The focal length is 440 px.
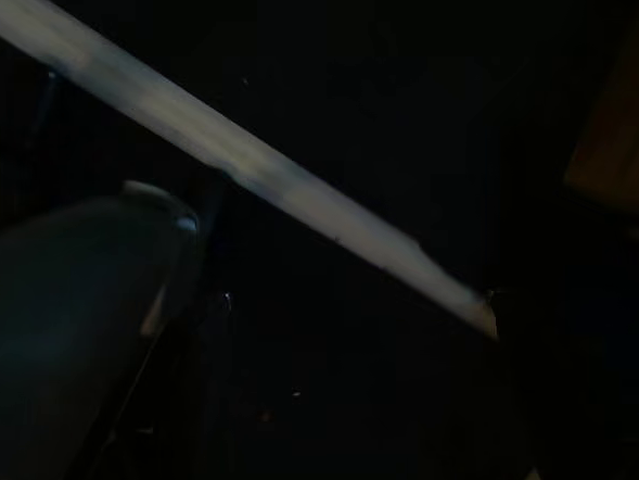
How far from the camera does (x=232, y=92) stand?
1.876 feet

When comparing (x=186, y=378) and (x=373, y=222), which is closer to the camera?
(x=186, y=378)

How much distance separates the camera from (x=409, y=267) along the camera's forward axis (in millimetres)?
675

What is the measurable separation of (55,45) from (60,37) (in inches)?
0.47

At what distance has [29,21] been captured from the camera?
1.779 feet

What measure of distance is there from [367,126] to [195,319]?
54.7 centimetres

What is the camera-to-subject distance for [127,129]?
0.580 metres

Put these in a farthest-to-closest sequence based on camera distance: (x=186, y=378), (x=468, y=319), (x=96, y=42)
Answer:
(x=468, y=319)
(x=96, y=42)
(x=186, y=378)

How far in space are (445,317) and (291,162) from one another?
340 mm

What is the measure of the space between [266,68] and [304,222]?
210 millimetres

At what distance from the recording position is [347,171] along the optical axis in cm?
61.4

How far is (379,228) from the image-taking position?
2.121 feet

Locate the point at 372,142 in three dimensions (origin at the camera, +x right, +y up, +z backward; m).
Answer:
(0.074, 0.134, -0.608)

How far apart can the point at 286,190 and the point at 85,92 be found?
0.284 m

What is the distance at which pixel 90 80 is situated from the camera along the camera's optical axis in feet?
1.835

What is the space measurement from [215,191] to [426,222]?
309 millimetres

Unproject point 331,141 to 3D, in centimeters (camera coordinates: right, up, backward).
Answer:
(1.6, 13.3, -59.6)

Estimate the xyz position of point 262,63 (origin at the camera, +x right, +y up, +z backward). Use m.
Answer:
(-0.075, 0.229, -0.574)

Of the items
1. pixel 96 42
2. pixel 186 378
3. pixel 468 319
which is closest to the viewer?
pixel 186 378

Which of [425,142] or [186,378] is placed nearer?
[186,378]

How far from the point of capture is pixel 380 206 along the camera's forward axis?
0.637m

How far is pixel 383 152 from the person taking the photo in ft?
2.009

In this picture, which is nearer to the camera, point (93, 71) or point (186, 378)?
point (186, 378)
